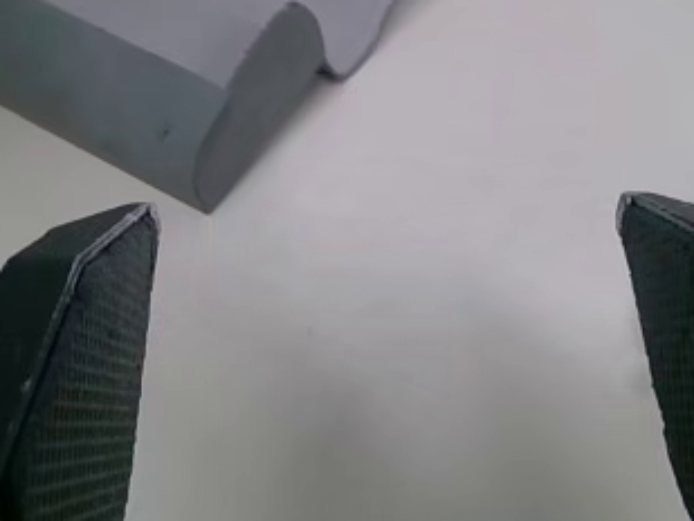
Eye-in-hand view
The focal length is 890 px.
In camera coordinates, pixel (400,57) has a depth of 10.0 inches.
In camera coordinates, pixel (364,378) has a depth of 7.2 inches.
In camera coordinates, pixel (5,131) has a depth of 8.8 inches.
